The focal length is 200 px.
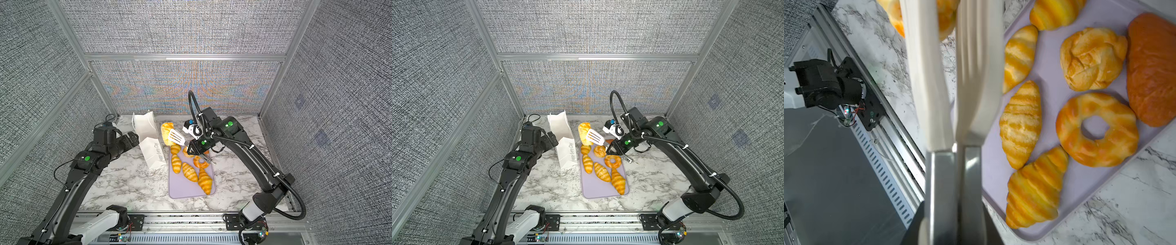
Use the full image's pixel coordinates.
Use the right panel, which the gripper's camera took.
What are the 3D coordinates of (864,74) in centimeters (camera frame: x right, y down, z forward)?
(-29.8, -11.5, 46.0)

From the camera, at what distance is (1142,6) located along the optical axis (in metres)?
0.306

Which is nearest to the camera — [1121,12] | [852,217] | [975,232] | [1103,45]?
[975,232]

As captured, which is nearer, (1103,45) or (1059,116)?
(1103,45)

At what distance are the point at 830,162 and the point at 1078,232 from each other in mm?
599

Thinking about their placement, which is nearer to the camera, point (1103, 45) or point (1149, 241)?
point (1103, 45)

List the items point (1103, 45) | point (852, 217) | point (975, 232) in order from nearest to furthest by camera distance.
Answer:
point (975, 232) < point (1103, 45) < point (852, 217)

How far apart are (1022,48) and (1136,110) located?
0.178 metres

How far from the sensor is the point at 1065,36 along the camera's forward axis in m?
0.339

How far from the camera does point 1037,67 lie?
0.354m

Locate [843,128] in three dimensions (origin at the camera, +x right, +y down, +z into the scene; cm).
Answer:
(-37.3, 1.5, 49.2)

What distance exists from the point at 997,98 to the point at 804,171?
736mm

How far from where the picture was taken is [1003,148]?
1.162 ft

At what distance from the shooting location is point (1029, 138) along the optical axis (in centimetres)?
32.8

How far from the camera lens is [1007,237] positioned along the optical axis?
38.9 centimetres

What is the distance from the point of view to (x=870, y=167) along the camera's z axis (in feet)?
1.549

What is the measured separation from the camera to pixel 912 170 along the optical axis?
0.440 metres

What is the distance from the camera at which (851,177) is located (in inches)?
19.30

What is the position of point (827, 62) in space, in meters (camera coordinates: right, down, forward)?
(-0.321, -0.117, 0.360)

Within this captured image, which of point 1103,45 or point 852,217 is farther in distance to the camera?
point 852,217

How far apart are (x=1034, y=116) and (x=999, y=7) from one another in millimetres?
280

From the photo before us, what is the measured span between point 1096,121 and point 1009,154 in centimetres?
14.3

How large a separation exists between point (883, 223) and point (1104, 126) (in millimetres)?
497
